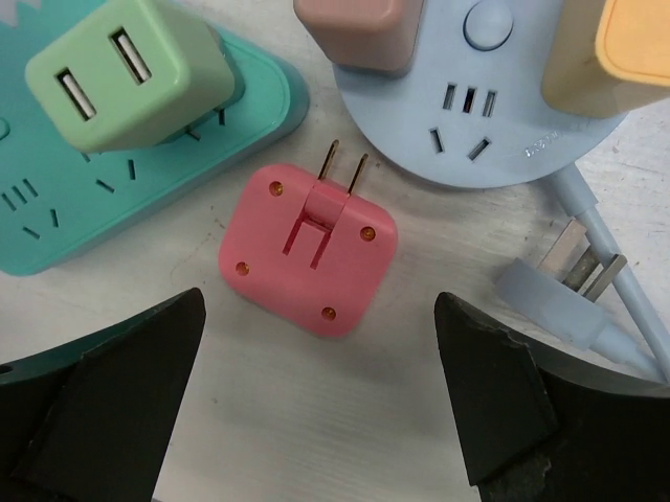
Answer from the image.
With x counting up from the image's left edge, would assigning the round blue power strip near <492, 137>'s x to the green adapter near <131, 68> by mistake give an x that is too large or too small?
Too large

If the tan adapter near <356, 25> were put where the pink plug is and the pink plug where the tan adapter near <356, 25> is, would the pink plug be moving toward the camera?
Yes

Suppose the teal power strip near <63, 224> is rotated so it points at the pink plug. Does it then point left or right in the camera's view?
Right

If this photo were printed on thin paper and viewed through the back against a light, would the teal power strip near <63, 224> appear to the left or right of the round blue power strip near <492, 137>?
Right

